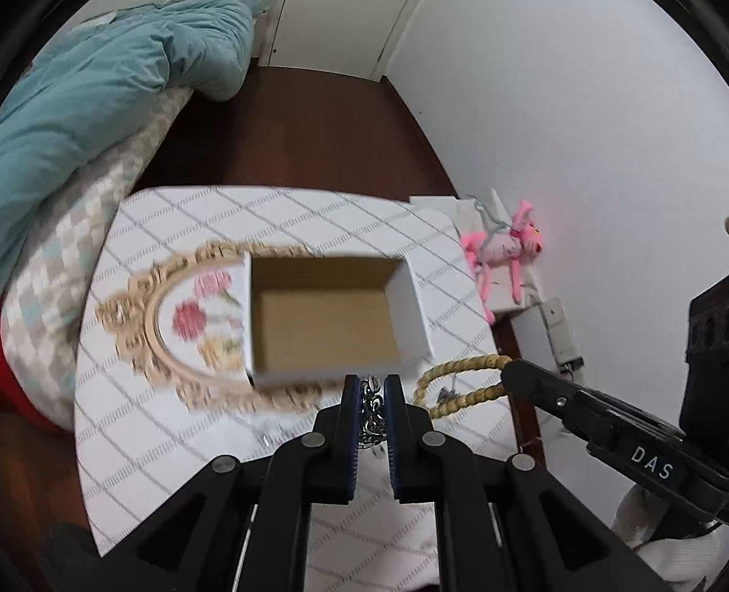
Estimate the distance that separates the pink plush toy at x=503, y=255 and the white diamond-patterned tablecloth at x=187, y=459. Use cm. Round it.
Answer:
91 cm
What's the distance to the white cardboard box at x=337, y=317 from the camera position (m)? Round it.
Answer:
0.34 m
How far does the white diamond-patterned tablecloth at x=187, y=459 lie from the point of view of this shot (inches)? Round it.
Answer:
9 in
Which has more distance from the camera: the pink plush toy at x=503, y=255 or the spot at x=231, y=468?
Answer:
the pink plush toy at x=503, y=255
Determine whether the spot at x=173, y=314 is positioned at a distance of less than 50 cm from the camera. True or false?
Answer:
true
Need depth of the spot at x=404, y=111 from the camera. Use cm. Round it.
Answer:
157 cm
